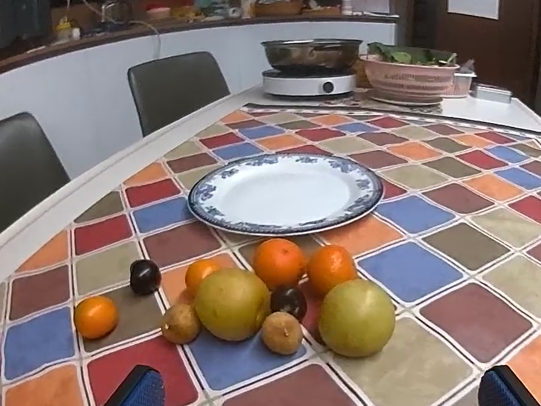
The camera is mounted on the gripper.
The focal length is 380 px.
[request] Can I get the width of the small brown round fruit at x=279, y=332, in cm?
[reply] 2.7
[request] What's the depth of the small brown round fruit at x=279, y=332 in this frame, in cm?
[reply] 23.1
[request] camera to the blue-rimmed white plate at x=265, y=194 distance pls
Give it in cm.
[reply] 43.0
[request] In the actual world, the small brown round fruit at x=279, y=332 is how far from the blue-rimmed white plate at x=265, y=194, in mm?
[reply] 232
